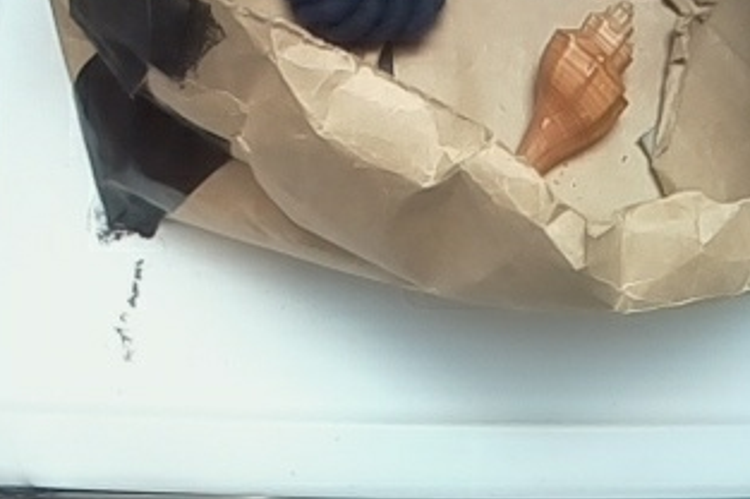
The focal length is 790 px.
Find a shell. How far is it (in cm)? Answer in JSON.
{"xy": [581, 87], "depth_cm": 26.4}
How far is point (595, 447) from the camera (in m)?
0.276
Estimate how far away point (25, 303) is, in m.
0.288
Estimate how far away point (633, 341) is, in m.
0.277
